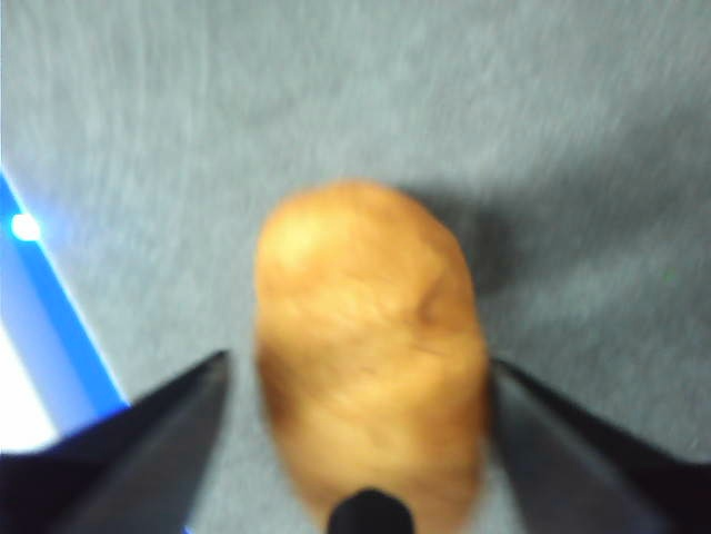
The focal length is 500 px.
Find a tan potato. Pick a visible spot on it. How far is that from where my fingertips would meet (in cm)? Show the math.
Where the fingertips would meet: at (363, 362), depth: about 13.4 cm
Tan potato: at (371, 350), depth: about 10.6 cm
Ahead = object depth - fingertip depth = 10.6 - 13.4 = -2.8 cm
Right of the fingertips: about 0.2 cm
Down from the fingertips: about -0.8 cm
Distance = sqrt(ahead^2 + right^2 + down^2) = sqrt((-2.8)^2 + 0.2^2 + (-0.8)^2) = 2.9 cm
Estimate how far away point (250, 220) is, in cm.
15.6
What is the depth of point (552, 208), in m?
0.153
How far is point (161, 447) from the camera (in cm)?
9.2
